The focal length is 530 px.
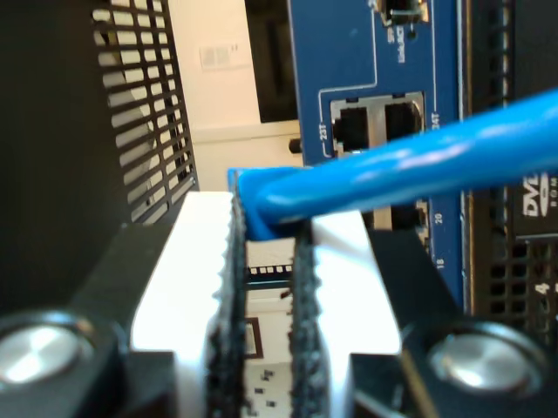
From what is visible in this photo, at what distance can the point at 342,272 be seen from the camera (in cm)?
8.3

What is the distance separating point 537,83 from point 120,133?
32.6 cm

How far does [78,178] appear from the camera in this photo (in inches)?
13.31

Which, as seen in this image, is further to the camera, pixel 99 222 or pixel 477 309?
pixel 99 222

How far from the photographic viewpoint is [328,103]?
0.518 feet

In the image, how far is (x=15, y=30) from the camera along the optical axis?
28.9cm

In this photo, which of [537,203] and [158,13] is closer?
[537,203]

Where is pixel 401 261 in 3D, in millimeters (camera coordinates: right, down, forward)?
(19, 9, 86)

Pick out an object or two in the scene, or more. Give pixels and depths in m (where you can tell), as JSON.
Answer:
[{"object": "cable", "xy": [392, 178]}, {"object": "switch", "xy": [375, 104], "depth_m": 0.157}]

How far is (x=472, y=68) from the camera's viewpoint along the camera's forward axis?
145 mm

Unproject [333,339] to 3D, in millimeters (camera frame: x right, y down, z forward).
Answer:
(6, 17, 68)

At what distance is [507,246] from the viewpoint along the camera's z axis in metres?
0.156

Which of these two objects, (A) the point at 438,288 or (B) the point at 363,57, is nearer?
(A) the point at 438,288

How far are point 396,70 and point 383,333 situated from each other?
103mm

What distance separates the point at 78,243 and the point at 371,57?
9.54 inches

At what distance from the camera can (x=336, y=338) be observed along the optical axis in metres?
0.068

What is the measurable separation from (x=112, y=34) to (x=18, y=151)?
0.167m

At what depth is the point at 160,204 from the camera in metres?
0.474
